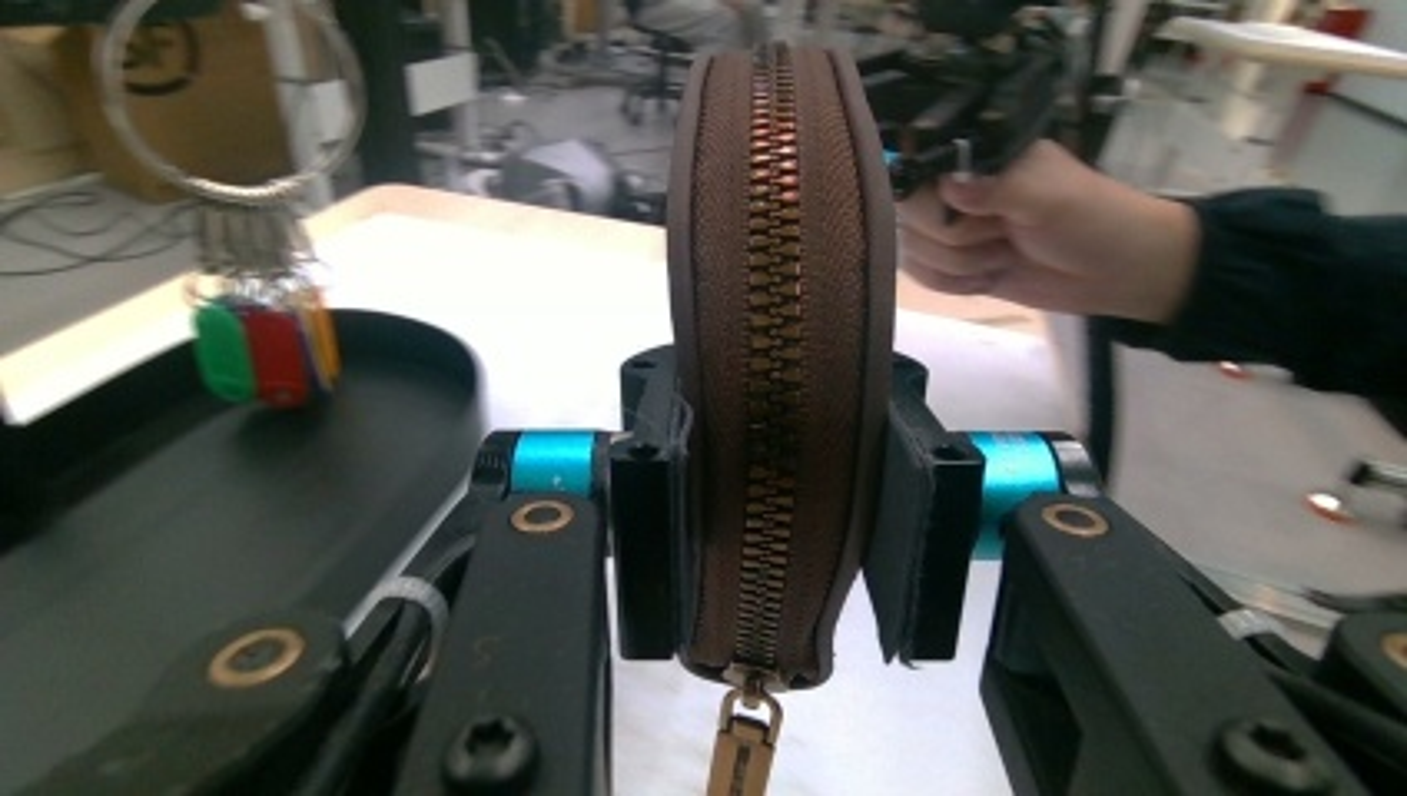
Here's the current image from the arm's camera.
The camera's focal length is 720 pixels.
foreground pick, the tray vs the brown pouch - The brown pouch
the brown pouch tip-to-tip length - 0.089 m
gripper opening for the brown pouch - 0.025 m
